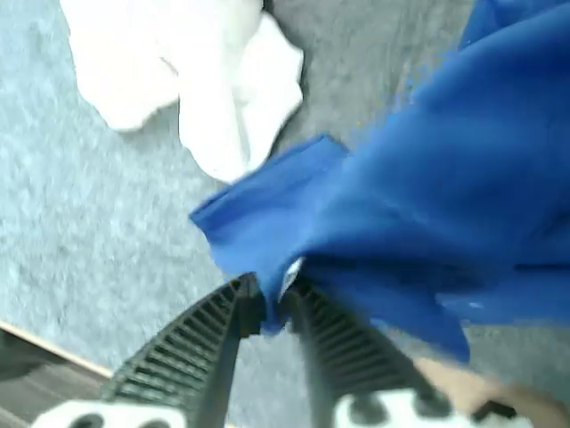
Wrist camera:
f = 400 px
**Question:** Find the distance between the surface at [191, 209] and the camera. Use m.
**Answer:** 0.281 metres

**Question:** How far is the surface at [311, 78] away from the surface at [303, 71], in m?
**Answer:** 0.007 metres

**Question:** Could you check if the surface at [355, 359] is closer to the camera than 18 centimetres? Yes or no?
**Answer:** yes

